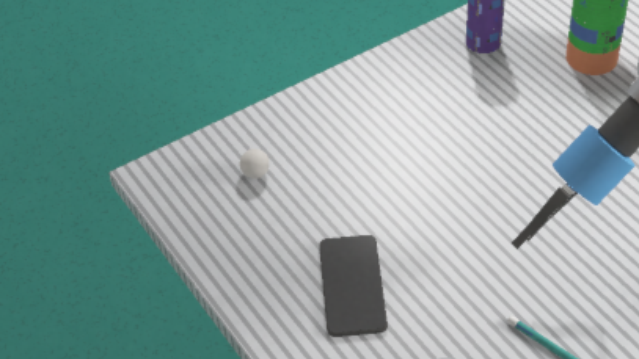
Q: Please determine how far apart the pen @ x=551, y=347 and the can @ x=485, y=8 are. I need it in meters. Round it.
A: 0.5
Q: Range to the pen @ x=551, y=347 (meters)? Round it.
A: 1.4
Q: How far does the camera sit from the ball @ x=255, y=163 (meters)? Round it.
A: 1.6
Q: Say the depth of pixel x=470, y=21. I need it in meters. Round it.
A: 1.7
